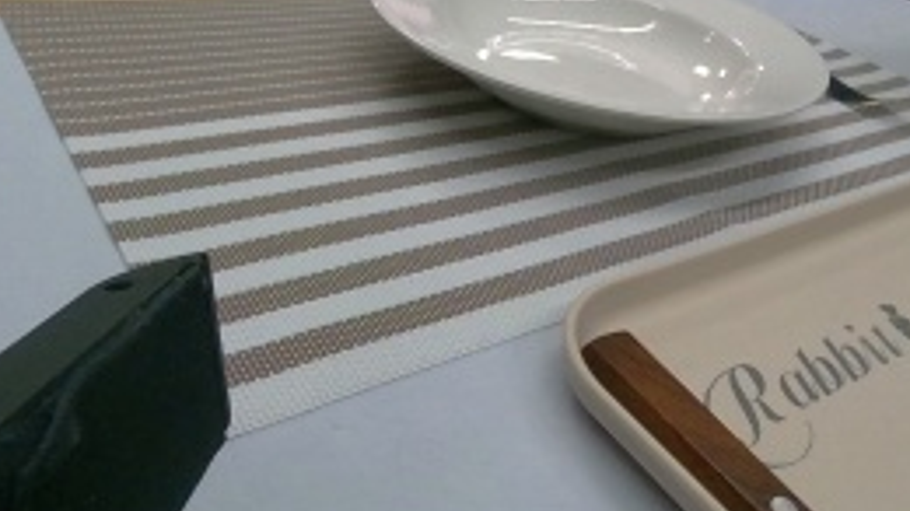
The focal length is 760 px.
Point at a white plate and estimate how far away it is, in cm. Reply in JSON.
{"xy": [607, 47], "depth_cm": 40.3}
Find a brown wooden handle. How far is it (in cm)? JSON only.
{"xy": [638, 383], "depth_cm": 18.4}
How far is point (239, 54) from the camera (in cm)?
34.2
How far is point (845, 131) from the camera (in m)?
0.383
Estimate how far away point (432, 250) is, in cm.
24.0
